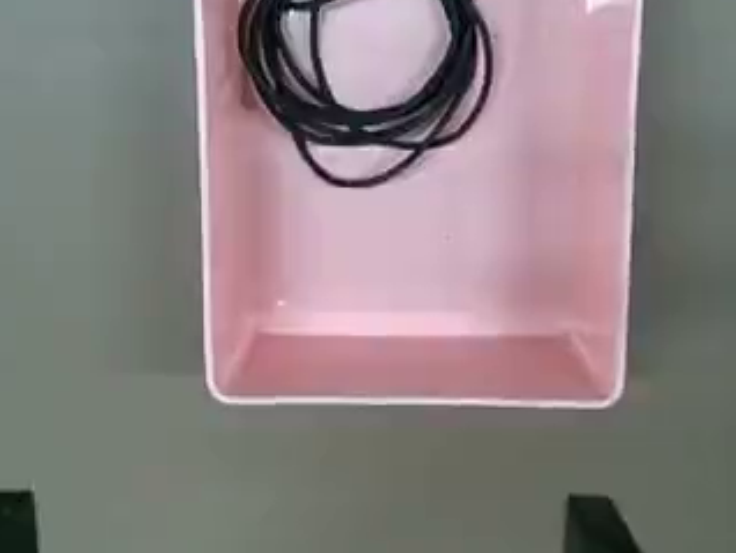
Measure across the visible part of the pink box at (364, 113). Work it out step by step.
Physical size ~ 24.3 cm
Edge pixels: (200, 113), (635, 113)
Size in pixels = 635 - 200 = 435 px
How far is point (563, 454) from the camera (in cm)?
63.2
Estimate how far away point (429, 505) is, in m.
0.643
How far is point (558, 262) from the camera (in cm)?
60.6
